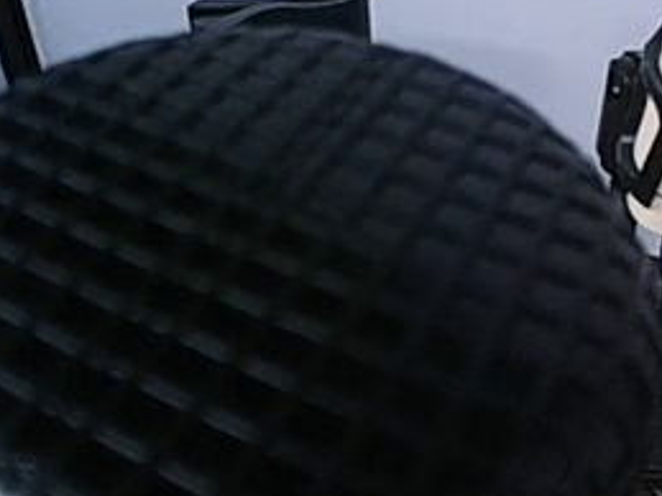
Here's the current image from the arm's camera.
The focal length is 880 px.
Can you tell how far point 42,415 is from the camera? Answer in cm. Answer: 4.1 centimetres
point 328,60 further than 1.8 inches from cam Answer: yes
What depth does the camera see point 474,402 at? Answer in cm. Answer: 4.4 centimetres
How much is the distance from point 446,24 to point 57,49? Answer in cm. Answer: 43.7 centimetres
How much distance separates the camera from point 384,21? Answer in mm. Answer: 648 millimetres
